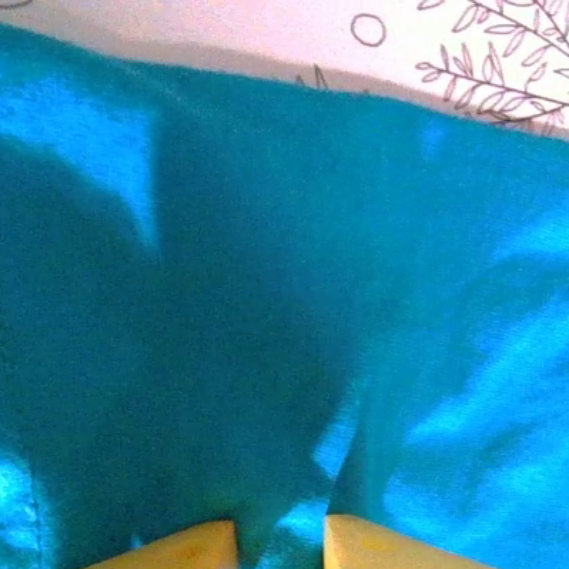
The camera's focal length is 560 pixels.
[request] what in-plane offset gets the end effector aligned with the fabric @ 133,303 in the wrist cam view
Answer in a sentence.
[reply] Shift it 2.3 cm left and 4.0 cm up.
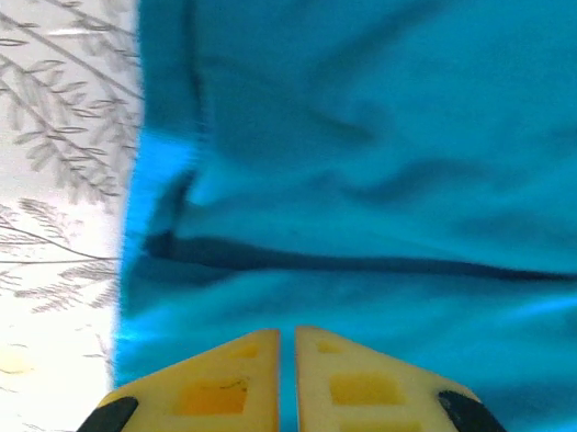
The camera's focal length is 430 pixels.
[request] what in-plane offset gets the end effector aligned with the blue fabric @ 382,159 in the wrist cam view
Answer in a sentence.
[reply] Shift it 3.2 cm right and 2.0 cm up.
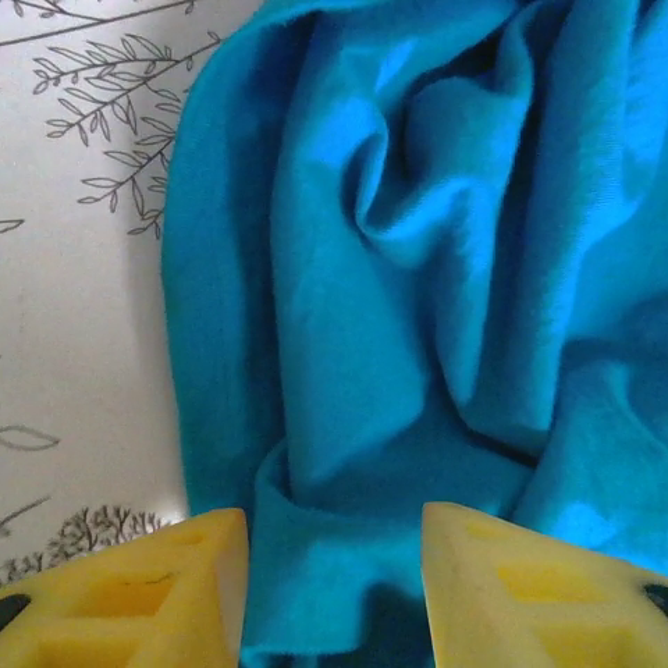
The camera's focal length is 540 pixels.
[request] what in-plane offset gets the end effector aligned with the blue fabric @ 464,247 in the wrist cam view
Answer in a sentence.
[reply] Shift it 2.9 cm right and 3.7 cm up.
